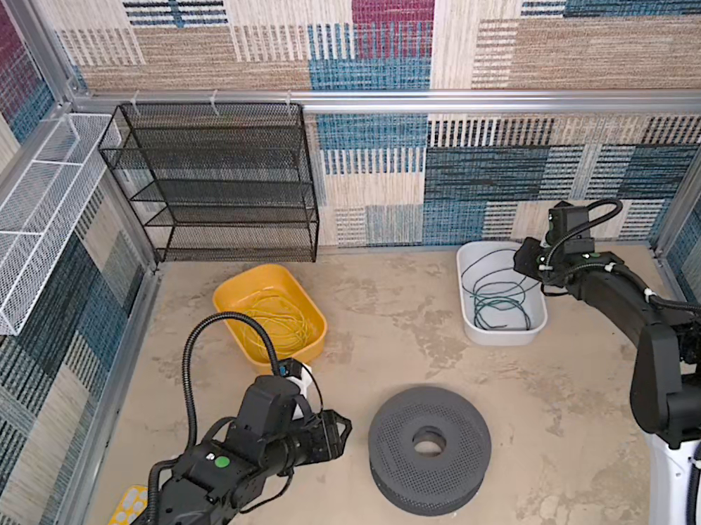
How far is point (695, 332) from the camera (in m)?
0.615
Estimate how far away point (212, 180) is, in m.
1.121
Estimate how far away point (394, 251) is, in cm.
126.5
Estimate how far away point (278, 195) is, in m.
1.156
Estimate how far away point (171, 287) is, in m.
1.183
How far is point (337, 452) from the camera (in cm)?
72.5
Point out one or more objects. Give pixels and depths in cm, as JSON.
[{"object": "grey perforated cable spool", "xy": [419, 484], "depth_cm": 81.3}, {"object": "black wire mesh shelf", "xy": [206, 183], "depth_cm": 112.6}]
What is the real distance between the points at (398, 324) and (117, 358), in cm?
58.4
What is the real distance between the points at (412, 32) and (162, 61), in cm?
43.1
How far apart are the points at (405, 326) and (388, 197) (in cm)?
29.3
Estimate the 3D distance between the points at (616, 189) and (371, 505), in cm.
84.6
